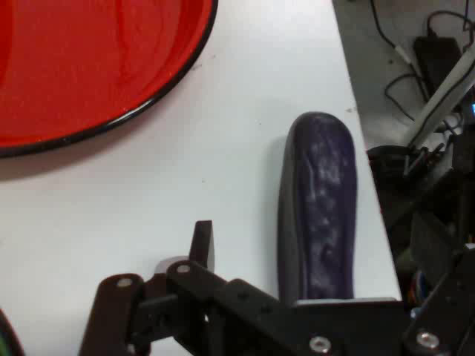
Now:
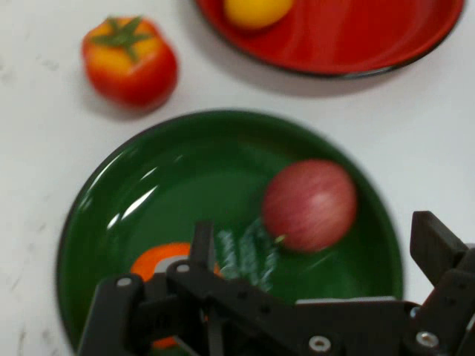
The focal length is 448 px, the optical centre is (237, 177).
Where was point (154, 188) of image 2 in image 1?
out of view
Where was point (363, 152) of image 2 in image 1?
[55, 261]
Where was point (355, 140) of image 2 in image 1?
[45, 242]
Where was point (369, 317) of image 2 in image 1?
on the gripper
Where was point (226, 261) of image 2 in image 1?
out of view
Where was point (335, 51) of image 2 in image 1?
[34, 106]
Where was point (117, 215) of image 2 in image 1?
out of view
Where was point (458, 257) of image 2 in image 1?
on the gripper
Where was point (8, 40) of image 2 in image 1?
out of view
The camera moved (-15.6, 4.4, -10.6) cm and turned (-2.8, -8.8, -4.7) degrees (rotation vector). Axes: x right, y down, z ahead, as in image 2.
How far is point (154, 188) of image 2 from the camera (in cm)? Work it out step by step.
In image 1: out of view, so can't triangulate
Depth by eye ≈ 32.8 cm
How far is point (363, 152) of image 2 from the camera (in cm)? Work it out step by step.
In image 1: (55, 261)
Lens distortion: small
Corrected for the turn = (55, 261) rotated by (2.8, 8.8, 4.7) degrees = (127, 223)
Shift in x = 127 - 363 = -236 px
Pixels from centre = 127 - 237 = -110 px
Depth = (focal length * move right - pixels from centre * move ahead) / shift = (448 * (-15.6) - (-110) * (-10.6)) / (-236) = (-6988.8 - 1166) / (-236) = -8154.8 / (-236) = 34.6 cm
